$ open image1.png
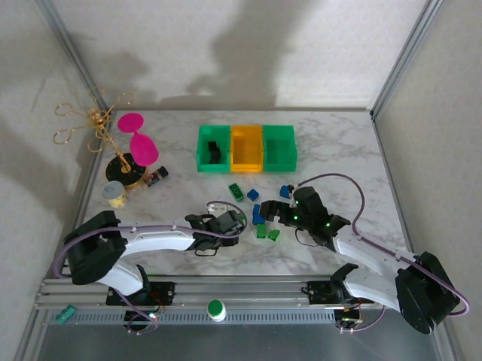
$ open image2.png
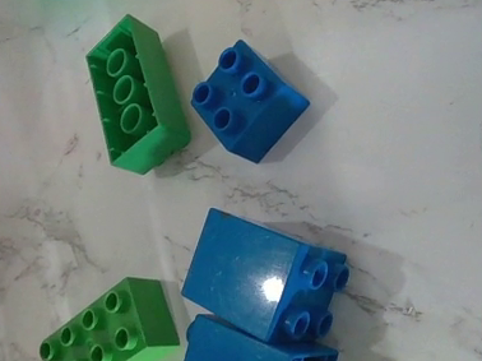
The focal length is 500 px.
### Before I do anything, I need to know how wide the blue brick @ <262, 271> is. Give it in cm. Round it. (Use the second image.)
3 centimetres

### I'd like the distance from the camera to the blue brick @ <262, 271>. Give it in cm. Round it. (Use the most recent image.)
15 centimetres

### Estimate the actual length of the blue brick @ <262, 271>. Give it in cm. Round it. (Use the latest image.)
5 centimetres

